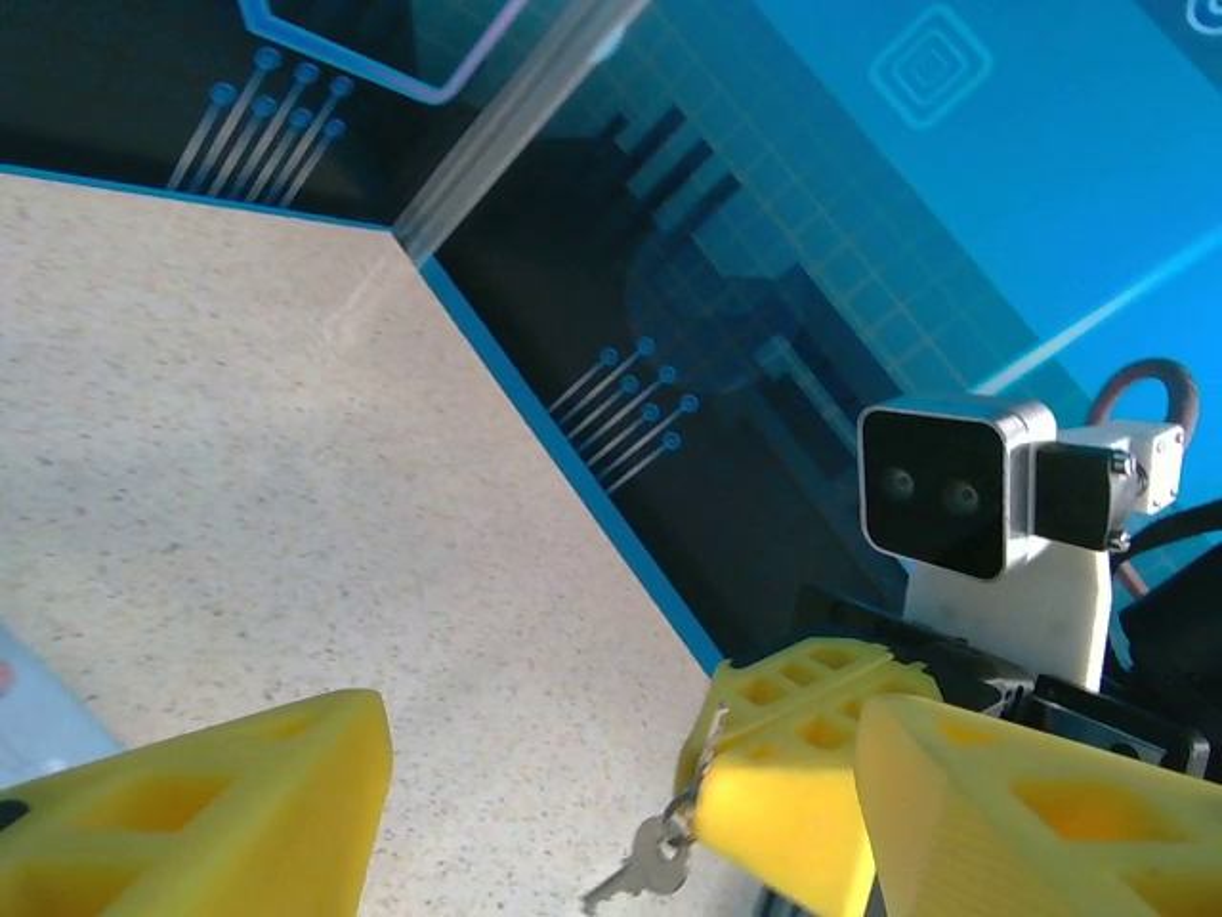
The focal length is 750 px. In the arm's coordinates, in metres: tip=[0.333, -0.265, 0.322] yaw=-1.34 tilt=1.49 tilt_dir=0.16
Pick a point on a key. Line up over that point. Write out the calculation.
Key: at (655, 868)
Going straight down, the gripper lands: below the picture
Gap right in the picture: about 0.056 m
Gap up in the picture: about 0.021 m
Picture right, in the arm's axes = (cos(yaw), sin(yaw)) = (cos(-1.34), sin(-1.34)) = (0.229, -0.973)
Picture up, in the arm's axes = (-sin(yaw), cos(yaw)) = (0.973, 0.229)
Move = gap right * picture right + gap up * picture up = 0.056 * (0.229, -0.973) + 0.021 * (0.973, 0.229) = (0.033, -0.050) m
Goal = tip + move = (0.333, -0.265) + (0.033, -0.050) = (0.366, -0.315) m
Length of the move = sqrt(0.033^2 + (-0.050)^2) = 0.060 m
Already lined up (within 0.02 m)? 0.060 >= 0.02, so no
